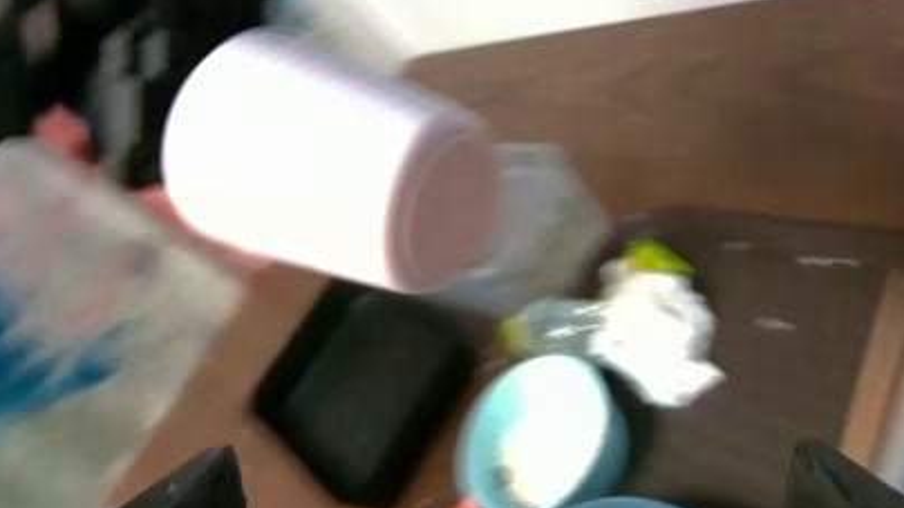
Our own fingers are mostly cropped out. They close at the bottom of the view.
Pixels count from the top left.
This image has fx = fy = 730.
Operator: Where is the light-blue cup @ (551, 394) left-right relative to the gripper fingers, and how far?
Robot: right by 0.02 m
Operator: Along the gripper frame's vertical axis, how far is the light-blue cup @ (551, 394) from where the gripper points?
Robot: down by 0.26 m
